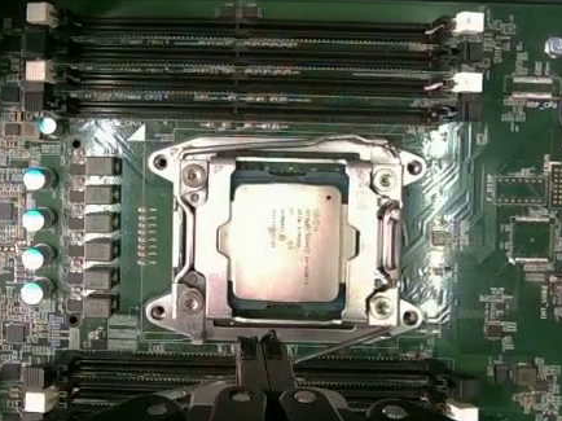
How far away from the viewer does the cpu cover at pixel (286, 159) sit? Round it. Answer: 19 cm.
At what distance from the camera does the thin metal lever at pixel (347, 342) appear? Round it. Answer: About 20 cm.
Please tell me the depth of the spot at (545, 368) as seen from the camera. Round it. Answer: About 21 cm from the camera.
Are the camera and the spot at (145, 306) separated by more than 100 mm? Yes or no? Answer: yes
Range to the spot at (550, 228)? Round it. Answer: About 20 cm.
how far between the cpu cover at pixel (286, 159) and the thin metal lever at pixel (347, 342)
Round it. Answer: Somewhere around 7 cm.
